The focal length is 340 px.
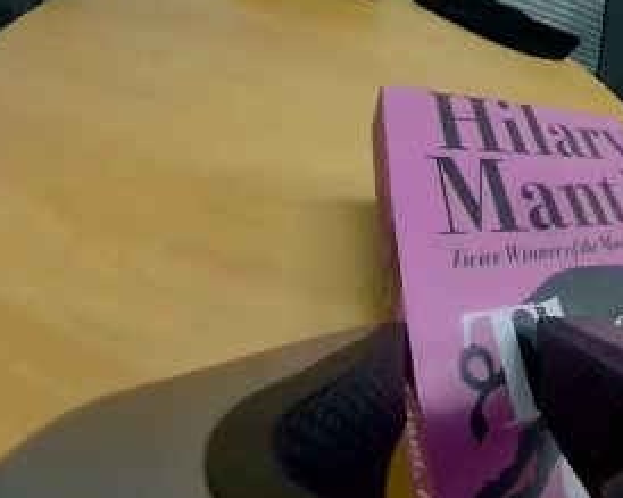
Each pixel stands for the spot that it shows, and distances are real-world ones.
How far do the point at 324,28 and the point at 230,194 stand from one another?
0.311 meters

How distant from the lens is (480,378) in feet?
0.326

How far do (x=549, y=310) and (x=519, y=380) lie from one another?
2.8 cm

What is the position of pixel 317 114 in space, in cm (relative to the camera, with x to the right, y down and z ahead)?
(0.0, -11.9, 30.7)

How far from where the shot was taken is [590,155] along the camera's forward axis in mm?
128

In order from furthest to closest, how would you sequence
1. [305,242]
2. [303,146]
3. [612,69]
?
[612,69] → [303,146] → [305,242]

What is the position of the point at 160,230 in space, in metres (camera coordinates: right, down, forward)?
(-0.097, -0.009, 0.236)

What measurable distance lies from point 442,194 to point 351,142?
7.01 inches

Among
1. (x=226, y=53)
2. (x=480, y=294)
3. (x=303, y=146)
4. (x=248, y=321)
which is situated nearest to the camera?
(x=480, y=294)

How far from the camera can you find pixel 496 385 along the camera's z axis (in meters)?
0.098

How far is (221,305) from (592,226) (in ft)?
0.639

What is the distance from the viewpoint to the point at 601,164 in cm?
12.6

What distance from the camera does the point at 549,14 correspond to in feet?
1.946

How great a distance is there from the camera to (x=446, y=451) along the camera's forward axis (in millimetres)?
95

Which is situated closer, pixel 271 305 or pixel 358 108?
pixel 271 305

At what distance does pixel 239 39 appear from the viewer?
15.17 inches

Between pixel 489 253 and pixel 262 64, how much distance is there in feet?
1.096

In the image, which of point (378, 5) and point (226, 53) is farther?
point (378, 5)

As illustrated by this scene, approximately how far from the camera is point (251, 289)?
8.44 inches

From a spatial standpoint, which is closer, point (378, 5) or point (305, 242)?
point (305, 242)

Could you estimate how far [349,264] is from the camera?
22.2cm

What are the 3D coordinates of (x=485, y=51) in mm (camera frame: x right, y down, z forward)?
(252, -307, 426)

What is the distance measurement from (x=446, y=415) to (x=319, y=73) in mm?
346
